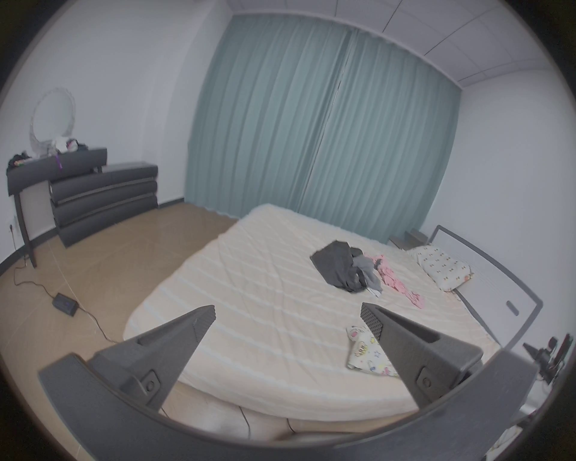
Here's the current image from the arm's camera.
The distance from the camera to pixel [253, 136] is 5.4 feet.
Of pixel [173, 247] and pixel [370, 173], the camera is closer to pixel [173, 247].
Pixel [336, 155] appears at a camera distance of 5.2 feet.
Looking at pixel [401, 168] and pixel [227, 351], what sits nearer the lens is pixel [227, 351].
